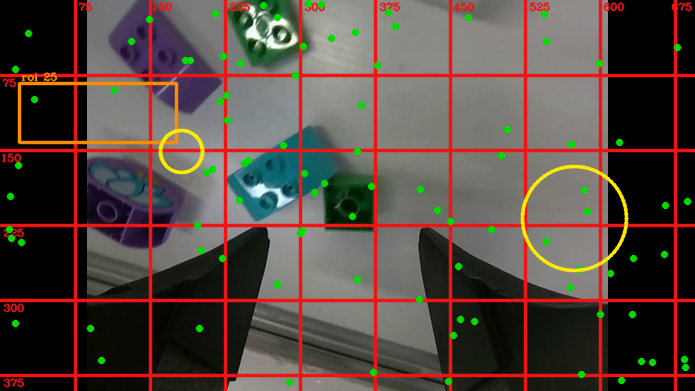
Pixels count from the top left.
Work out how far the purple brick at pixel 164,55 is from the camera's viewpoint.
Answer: Roughly 0.179 m from the viewpoint.
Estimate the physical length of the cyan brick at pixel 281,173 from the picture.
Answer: Around 0.058 m, longest side.
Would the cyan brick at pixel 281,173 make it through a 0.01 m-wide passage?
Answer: no
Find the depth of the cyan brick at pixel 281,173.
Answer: The camera is 0.175 m from the cyan brick at pixel 281,173.
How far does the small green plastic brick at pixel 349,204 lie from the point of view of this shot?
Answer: Roughly 0.201 m from the viewpoint.
